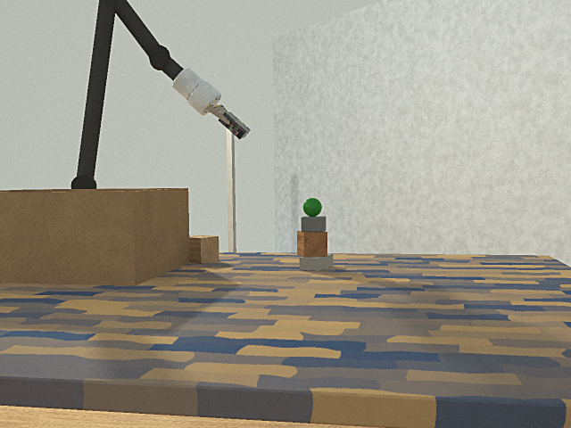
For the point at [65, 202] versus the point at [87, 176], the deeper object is the point at [87, 176].
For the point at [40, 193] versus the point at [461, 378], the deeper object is the point at [40, 193].
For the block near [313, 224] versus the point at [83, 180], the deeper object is the point at [83, 180].
